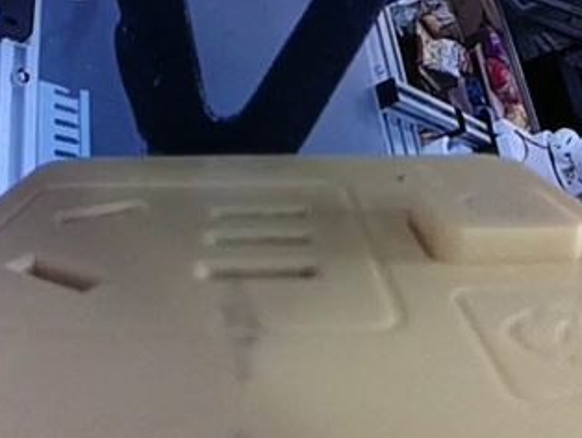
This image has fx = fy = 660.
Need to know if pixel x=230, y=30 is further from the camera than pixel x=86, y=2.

yes

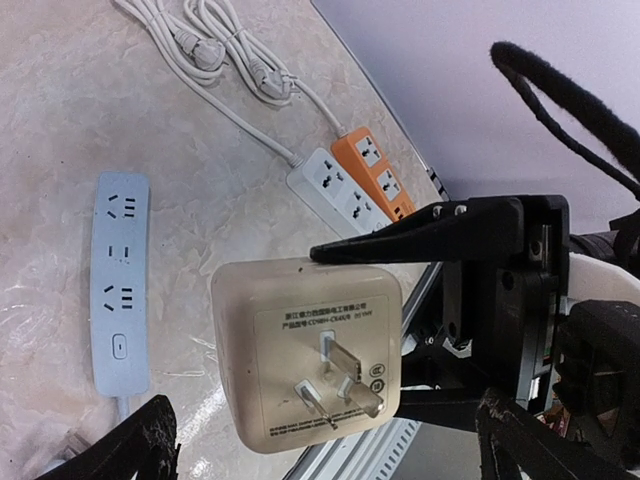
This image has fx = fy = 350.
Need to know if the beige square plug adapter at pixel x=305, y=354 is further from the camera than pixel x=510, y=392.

no

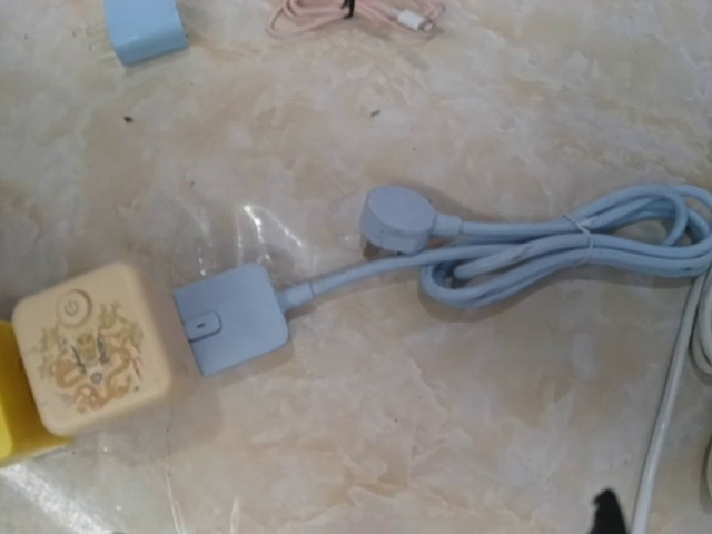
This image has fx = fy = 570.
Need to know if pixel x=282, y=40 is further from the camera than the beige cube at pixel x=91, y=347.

yes

